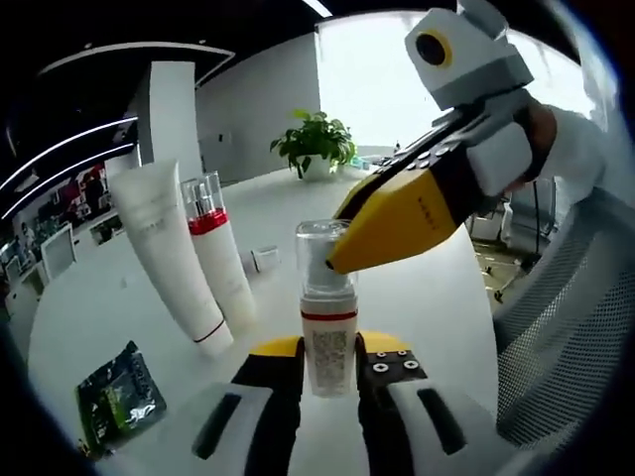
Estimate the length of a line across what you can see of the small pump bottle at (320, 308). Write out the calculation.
Real size ≈ 2.6 cm
Opposite edges: (300, 310), (357, 307)
Size in the image = sqrt((357 - 300)^2 + (310 - 307)^2) = 57 px
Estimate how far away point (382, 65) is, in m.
1.70
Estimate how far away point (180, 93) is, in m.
1.88
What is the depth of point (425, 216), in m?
0.06
